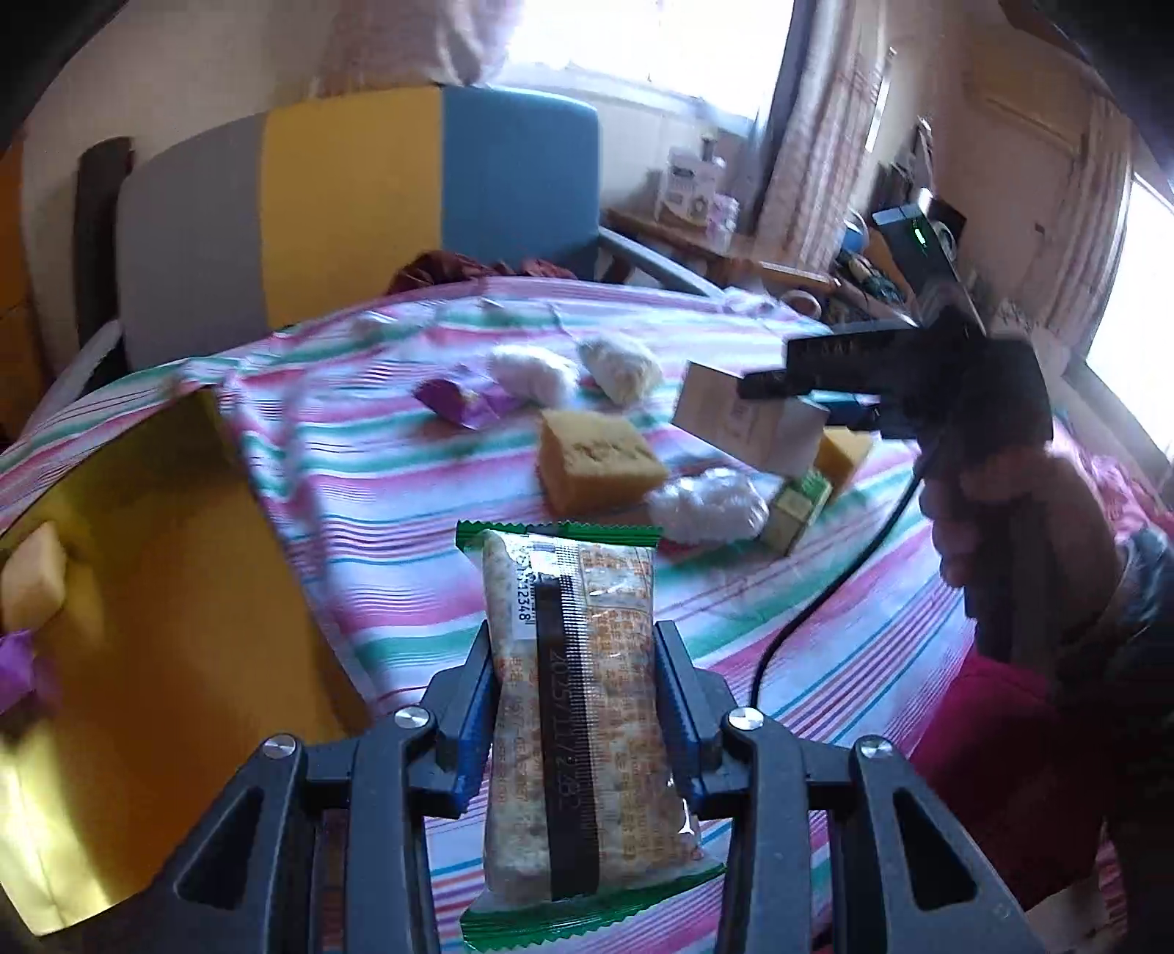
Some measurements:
Q: Along the viewing direction, how far away is the yellow sponge at 841,452?
A: approx. 28.4 centimeters
Q: Please work out how wide the large sponge at 596,465 is.
A: approx. 7.6 centimeters
